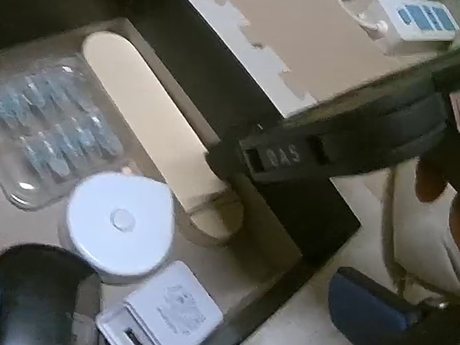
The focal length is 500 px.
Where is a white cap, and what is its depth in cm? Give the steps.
Pixel: (118, 217)
Opposite edges: (65, 226), (174, 226)
Size in the image = 174 - 65 = 109 px
Real size ~ 5.2 cm
Distance = focal length * real size / size in the image = 500 * 5.2 / 109 = 23.9 cm
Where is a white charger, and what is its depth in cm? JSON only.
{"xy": [163, 321], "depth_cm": 20.1}
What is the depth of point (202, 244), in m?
0.26
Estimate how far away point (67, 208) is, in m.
0.22
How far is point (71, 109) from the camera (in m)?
0.26
